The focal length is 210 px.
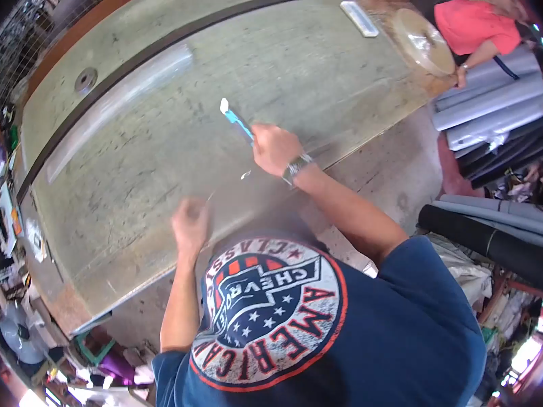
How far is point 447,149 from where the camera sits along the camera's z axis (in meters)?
1.45

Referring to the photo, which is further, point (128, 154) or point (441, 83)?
point (441, 83)

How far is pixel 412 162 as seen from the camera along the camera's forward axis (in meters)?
1.40

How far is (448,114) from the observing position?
1364mm

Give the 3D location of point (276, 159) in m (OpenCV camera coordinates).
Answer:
(0.008, -0.075, 0.347)

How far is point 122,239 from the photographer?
0.45 meters

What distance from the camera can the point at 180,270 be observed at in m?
0.38

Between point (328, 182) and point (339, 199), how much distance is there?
0.03 metres

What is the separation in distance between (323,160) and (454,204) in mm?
1691

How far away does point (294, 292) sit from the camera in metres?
0.23

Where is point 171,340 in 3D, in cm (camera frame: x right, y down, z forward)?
(-20.5, 28.5, 32.6)

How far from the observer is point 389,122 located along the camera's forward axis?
0.54 m

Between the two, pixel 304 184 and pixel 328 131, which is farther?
pixel 328 131

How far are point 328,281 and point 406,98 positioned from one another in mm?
671

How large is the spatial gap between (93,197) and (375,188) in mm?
1587

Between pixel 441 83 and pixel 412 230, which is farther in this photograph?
pixel 412 230

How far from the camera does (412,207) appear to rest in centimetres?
147.5

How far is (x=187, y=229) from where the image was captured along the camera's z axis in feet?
1.30

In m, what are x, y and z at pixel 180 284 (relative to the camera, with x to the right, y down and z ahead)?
(-0.184, 0.166, 0.373)

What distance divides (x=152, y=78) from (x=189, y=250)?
0.47 meters

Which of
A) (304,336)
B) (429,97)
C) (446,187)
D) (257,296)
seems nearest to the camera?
(304,336)

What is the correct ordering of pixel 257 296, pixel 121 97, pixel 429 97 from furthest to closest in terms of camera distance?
1. pixel 429 97
2. pixel 121 97
3. pixel 257 296

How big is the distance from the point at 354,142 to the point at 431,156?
155.8 cm
